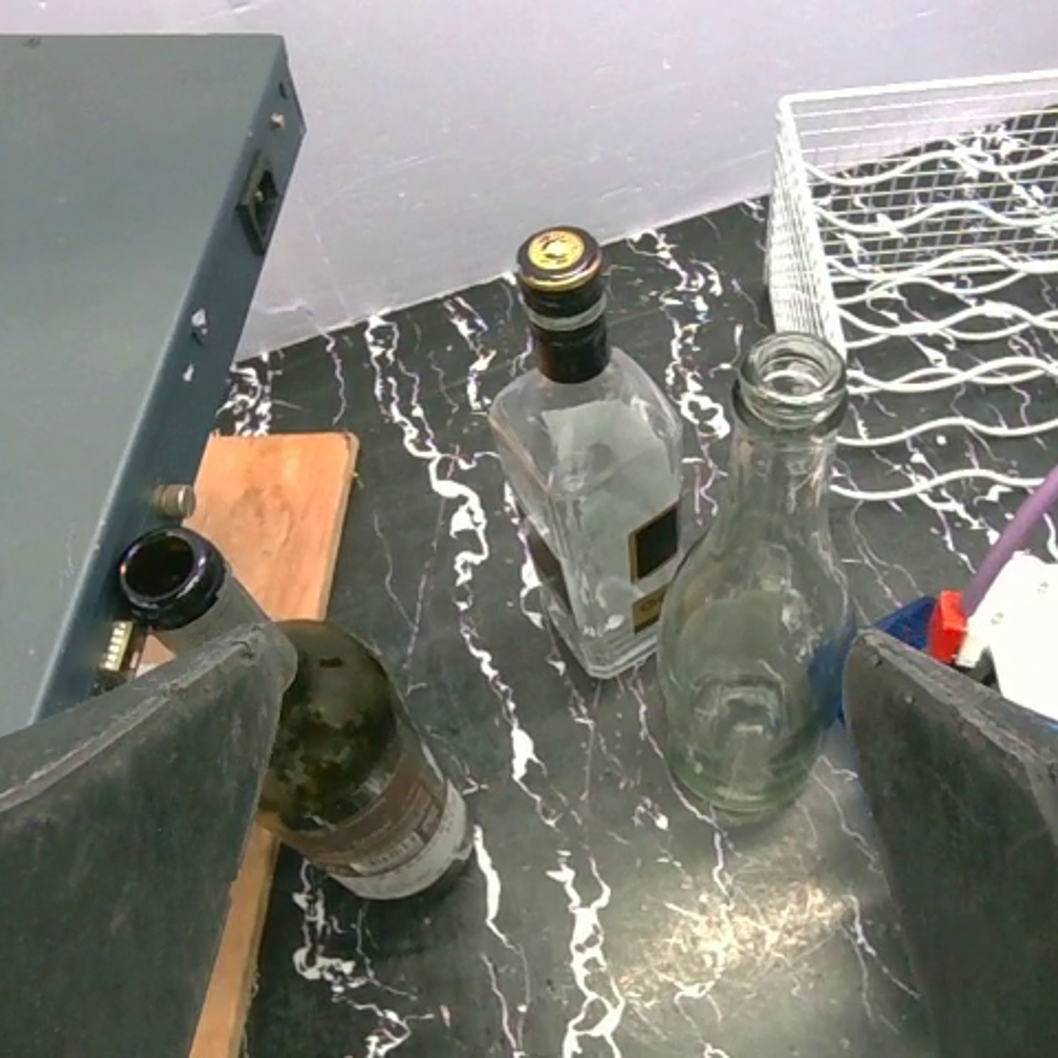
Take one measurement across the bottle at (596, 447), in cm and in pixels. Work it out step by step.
Physical size ≈ 7.4 cm
Edge pixels: (508, 474), (679, 422)
Size in the image = √((679 - 508)² + (474 - 422)²) = 179 px
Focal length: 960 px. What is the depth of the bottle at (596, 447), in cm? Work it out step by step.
Distance = focal length · physical size / size in the image = 960 · 7.4 / 179 = 39.7 cm
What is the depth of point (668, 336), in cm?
66.5
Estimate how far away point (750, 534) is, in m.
0.313
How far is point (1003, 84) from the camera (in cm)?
70.5
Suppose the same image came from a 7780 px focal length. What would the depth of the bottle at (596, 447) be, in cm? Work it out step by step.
Distance = focal length · physical size / size in the image = 7780 · 7.4 / 179 = 321.6 cm
